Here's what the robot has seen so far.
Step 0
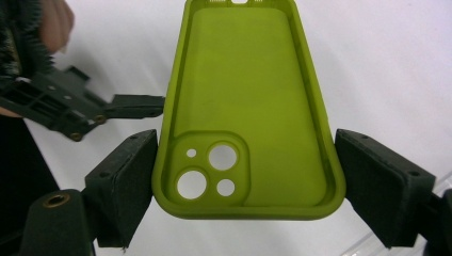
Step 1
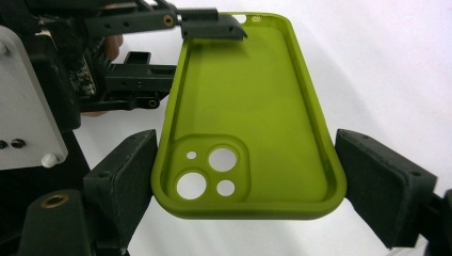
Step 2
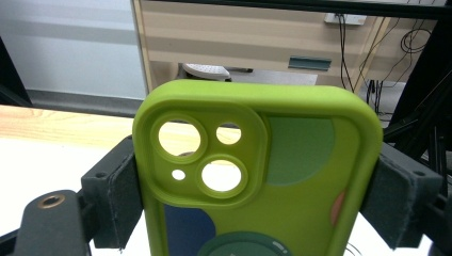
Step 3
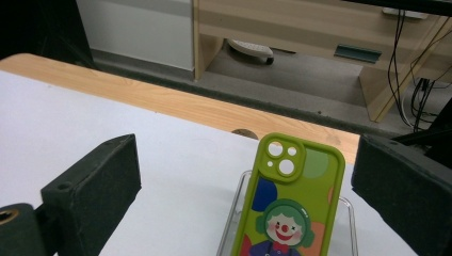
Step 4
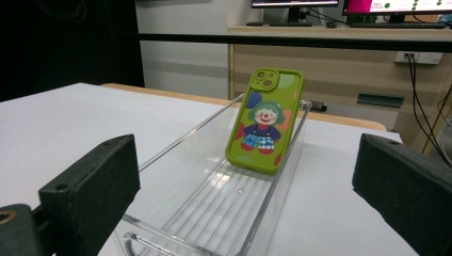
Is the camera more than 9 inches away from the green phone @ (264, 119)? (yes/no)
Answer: Yes.
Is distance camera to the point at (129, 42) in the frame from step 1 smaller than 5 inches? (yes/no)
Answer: No.
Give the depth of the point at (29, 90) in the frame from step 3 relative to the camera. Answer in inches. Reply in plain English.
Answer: About 15.7 inches.
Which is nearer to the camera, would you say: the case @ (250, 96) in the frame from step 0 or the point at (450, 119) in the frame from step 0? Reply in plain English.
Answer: It looks like the case @ (250, 96) in the frame from step 0 is nearer.
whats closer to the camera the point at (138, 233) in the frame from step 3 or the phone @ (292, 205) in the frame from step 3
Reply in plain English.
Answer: The phone @ (292, 205) in the frame from step 3 is the nearer one.
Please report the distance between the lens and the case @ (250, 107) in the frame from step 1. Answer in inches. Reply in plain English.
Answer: Close to 4.4 inches.
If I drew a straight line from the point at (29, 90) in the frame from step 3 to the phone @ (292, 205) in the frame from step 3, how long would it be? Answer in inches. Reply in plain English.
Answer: roughly 18.3 inches
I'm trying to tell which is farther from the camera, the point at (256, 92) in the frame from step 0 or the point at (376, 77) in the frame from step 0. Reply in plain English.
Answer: I think the point at (376, 77) in the frame from step 0.
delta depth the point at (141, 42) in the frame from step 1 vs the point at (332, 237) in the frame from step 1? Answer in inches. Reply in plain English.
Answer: 2.3 inches farther.
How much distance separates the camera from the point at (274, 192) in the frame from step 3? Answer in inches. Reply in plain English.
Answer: Around 8.0 inches.
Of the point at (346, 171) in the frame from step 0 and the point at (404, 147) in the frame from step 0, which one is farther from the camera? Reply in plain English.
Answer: The point at (404, 147) in the frame from step 0.
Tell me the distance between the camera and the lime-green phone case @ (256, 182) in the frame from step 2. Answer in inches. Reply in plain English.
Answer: Close to 2.7 inches.
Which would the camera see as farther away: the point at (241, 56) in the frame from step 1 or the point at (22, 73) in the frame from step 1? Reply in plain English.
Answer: The point at (241, 56) in the frame from step 1, it's more distant.
